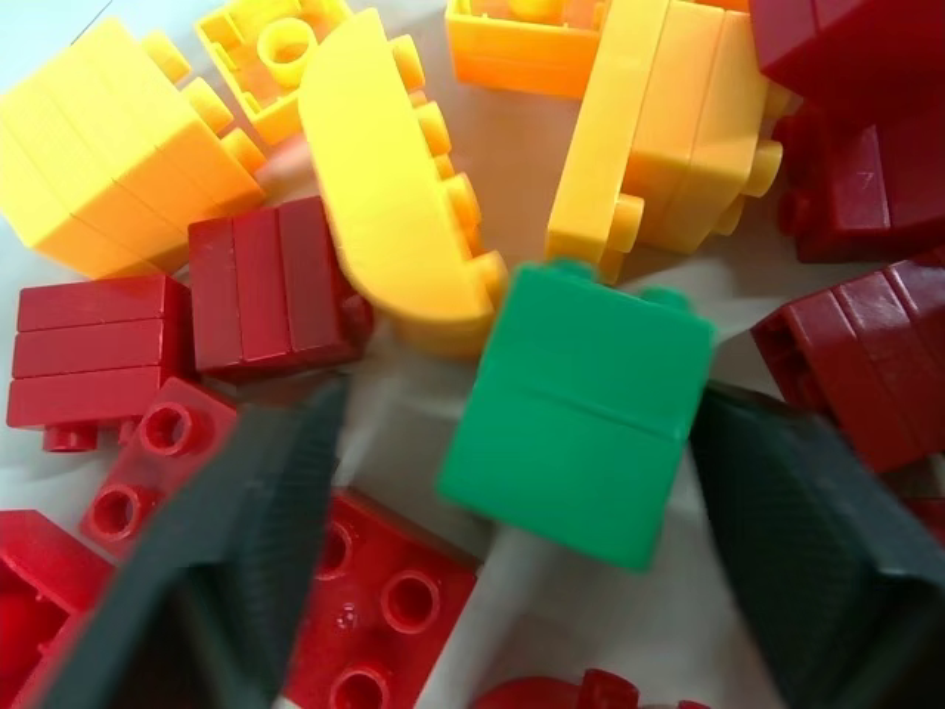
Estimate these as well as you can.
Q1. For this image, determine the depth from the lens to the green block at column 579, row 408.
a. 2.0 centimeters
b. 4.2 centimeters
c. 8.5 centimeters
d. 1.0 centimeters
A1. c

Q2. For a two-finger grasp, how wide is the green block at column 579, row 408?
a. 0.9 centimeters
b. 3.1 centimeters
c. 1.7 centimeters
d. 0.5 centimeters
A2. b

